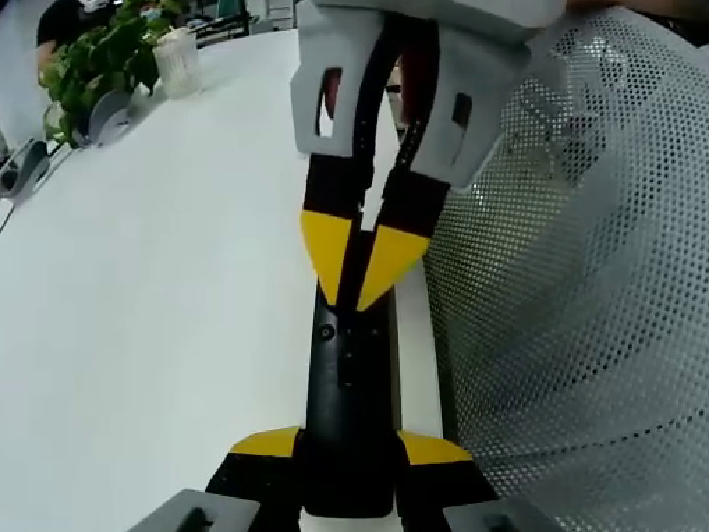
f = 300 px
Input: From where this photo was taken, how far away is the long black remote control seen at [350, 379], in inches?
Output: The long black remote control seen at [350, 379] has a depth from the camera of 4.9 inches.
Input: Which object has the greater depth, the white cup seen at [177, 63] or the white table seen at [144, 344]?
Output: From the camera's viewpoint, the farther of the white cup seen at [177, 63] and the white table seen at [144, 344] is the white cup.
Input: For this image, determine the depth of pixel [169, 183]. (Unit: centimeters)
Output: The z-distance from the camera to pixel [169, 183] is 24.1 centimeters.
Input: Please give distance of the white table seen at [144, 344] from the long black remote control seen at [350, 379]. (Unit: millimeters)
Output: From the white table seen at [144, 344] to the long black remote control seen at [350, 379] it is 129 millimeters.
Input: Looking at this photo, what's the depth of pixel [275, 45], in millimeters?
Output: From the lens, pixel [275, 45] is about 710 millimeters away.
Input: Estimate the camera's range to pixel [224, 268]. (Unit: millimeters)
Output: From where the picture was taken, pixel [224, 268] is about 177 millimeters away.
